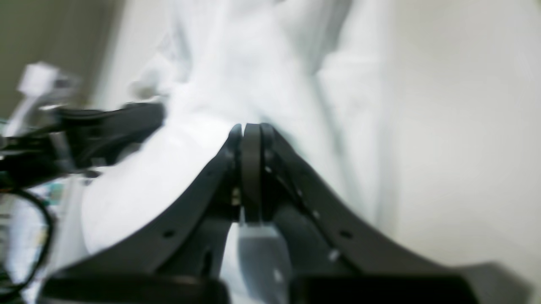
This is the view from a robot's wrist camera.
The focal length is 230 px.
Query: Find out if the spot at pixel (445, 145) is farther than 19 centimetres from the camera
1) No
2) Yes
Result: 1
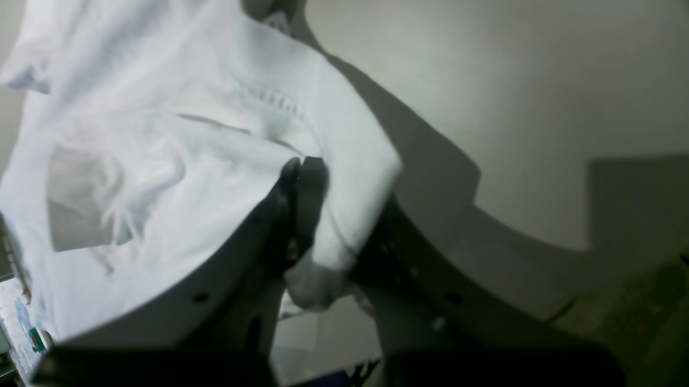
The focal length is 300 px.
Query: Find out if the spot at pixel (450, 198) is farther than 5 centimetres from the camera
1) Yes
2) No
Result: 1
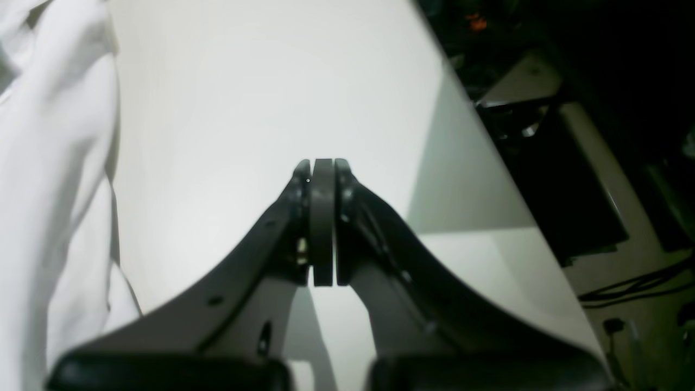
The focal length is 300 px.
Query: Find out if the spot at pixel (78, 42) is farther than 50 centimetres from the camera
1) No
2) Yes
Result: 1
